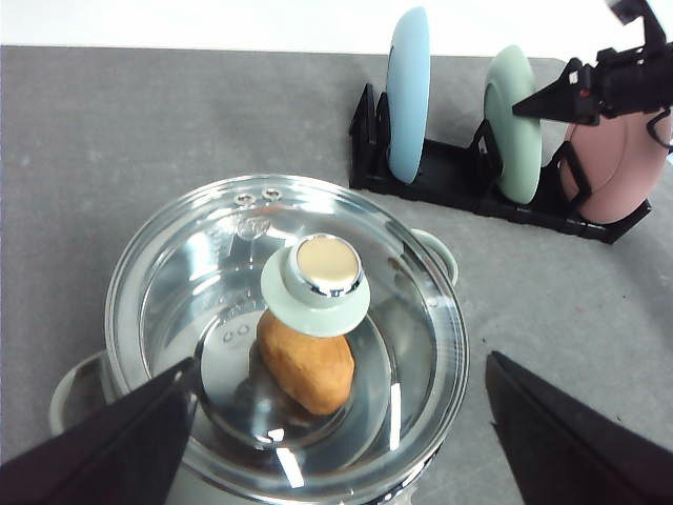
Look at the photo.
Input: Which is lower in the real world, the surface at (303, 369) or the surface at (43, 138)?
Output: the surface at (43, 138)
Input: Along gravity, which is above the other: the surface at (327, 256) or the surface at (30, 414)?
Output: the surface at (327, 256)
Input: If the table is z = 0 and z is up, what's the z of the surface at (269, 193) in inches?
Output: approximately 5.8 inches
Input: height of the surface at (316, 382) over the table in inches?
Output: approximately 3.9 inches
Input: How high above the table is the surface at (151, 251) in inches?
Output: approximately 5.5 inches
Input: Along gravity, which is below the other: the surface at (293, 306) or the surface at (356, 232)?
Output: the surface at (356, 232)
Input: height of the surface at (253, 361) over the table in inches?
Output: approximately 1.6 inches
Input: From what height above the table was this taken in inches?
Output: approximately 16.6 inches
